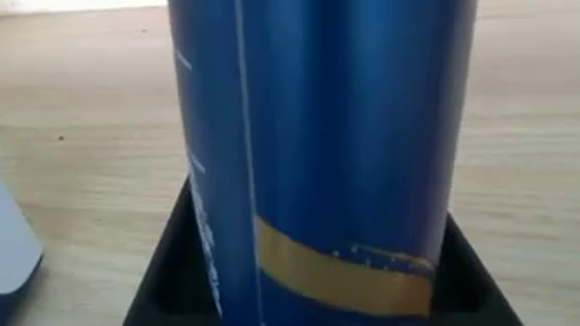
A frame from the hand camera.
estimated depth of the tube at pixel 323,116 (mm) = 52
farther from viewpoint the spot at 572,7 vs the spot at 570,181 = spot at 572,7
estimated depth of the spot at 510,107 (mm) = 266
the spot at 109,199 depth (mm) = 246
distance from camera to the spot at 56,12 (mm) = 413
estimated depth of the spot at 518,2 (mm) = 337
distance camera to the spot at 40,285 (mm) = 215
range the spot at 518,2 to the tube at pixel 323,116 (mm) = 325
